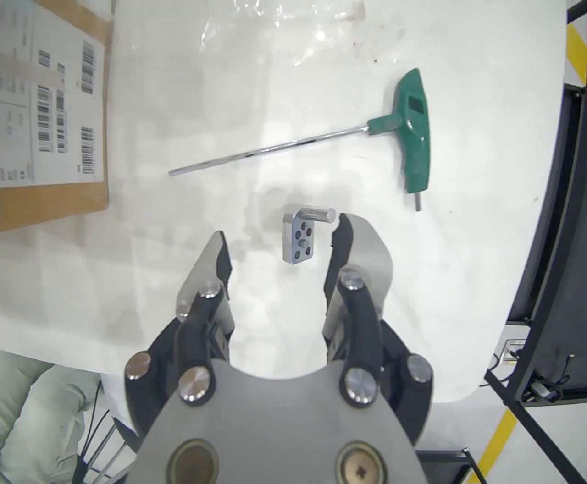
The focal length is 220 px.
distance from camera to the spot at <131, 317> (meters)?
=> 0.210 m
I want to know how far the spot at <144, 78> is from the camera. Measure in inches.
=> 6.1 in
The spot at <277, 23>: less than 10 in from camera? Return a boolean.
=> true
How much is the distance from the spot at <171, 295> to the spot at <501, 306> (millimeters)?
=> 294 mm
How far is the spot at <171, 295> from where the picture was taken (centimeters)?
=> 19.9 cm
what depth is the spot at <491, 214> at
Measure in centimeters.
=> 15.5 cm
